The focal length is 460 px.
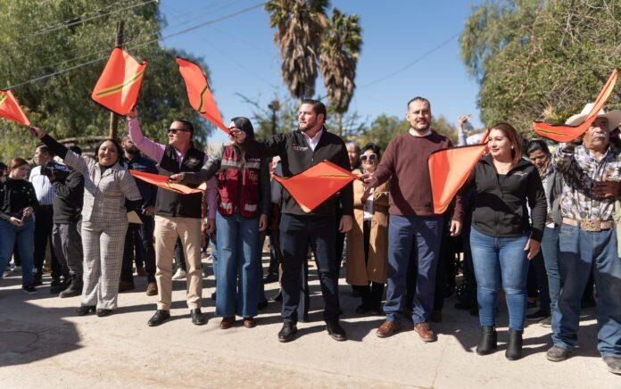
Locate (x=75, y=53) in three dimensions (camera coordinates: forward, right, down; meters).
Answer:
(20.55, -10.53, -6.29)

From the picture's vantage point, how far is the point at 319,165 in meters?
4.15

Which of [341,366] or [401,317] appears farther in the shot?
[401,317]

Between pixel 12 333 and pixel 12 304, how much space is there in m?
1.37

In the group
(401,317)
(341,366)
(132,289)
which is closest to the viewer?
(341,366)

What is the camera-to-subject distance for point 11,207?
21.2 feet

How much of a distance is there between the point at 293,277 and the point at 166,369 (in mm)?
1389

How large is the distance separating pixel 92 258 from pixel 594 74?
967cm

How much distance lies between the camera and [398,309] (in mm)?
4516

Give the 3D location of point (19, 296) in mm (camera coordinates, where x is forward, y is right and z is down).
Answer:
(6207, -3942, 1382)

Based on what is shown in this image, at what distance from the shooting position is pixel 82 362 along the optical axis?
3861 mm

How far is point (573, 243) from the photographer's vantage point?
12.5 feet

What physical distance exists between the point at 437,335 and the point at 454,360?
59 centimetres

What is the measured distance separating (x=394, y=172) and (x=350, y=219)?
64 centimetres

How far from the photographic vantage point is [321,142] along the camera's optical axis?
14.4ft

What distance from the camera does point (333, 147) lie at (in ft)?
14.4

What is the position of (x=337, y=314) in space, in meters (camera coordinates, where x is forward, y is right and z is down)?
(4.48, 0.27, 1.17)

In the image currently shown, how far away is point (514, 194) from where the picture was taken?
392 centimetres

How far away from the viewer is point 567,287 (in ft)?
12.8

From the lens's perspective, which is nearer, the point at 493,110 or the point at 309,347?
the point at 309,347

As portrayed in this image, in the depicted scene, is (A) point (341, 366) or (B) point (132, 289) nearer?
(A) point (341, 366)

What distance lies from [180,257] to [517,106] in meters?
10.1

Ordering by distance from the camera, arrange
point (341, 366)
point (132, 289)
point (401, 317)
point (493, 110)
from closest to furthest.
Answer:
point (341, 366) → point (401, 317) → point (132, 289) → point (493, 110)
